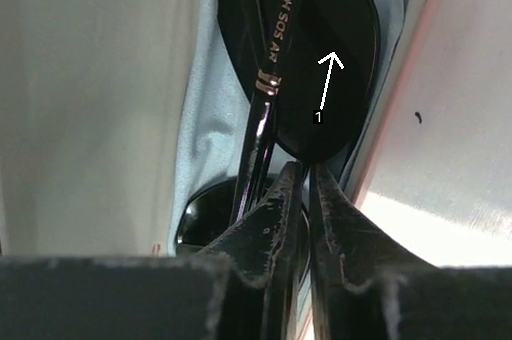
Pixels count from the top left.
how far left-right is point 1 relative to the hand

Right by 0.8cm.

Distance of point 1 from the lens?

Around 12.3cm.

